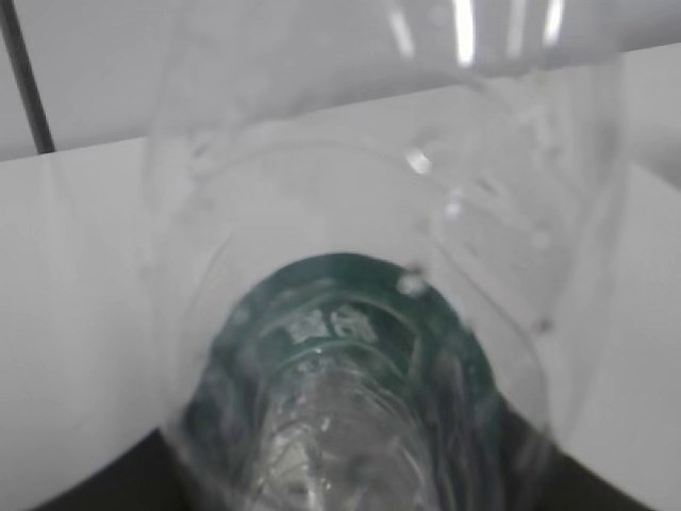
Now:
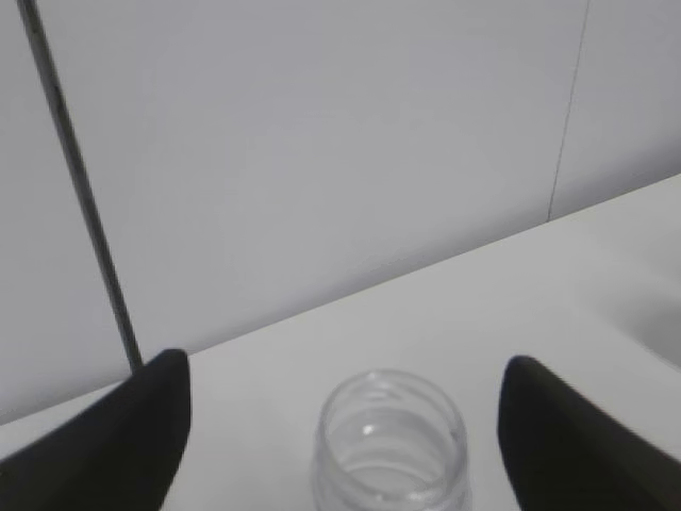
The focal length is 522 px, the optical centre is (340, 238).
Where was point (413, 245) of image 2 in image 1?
[401, 66]
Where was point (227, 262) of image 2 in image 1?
[167, 29]
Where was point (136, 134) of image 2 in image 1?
out of view
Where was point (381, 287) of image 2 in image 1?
[359, 108]
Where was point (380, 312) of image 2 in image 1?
[357, 130]
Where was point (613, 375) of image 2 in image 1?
[624, 207]
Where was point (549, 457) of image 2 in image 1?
on the gripper
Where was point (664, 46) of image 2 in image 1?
out of view
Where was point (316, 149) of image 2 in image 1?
out of view
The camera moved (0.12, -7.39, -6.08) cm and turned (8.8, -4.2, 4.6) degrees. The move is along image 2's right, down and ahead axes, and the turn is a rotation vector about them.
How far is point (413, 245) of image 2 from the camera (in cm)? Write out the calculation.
In image 1: (401, 66)
Lens distortion: small
Corrected for the turn = (401, 66) rotated by (-8.8, 4.2, -4.6) degrees = (427, 144)
Parallax in y = 144 - 245 = -101 px
Pixels from centre = 144 - 238 = -94 px
Depth = (focal length * move down - pixels from centre * move ahead) / parallax = (522 * (-7.39) - (-94) * (-6.08)) / (-101) = (-3857.58 - 571.52) / (-101) = -4429.1 / (-101) = 43.9 cm
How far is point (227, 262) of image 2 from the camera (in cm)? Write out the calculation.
In image 1: (167, 29)
Lens distortion: small
Corrected for the turn = (167, 29) rotated by (-8.8, 4.2, -4.6) degrees = (203, 132)
Parallax in y = 132 - 262 = -130 px
Pixels from centre = 132 - 238 = -106 px
Depth = (focal length * move down - pixels from centre * move ahead) / parallax = (522 * (-7.39) - (-106) * (-6.08)) / (-130) = (-3857.58 - 644.48) / (-130) = -4502.06 / (-130) = 34.6 cm
